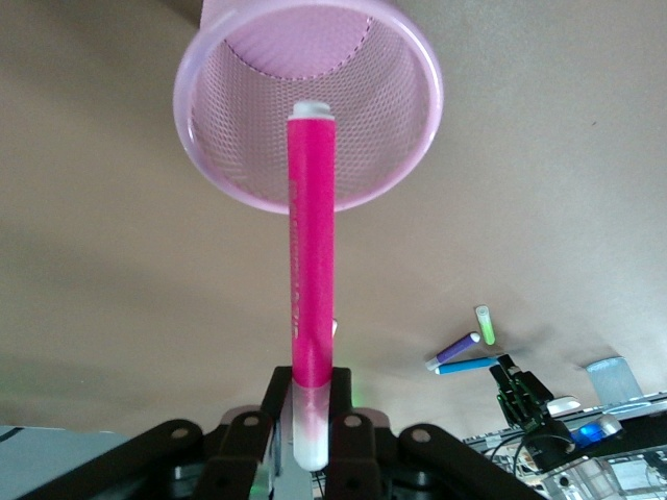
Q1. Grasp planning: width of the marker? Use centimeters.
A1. 1.5cm

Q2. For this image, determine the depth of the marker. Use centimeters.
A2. 13.2cm

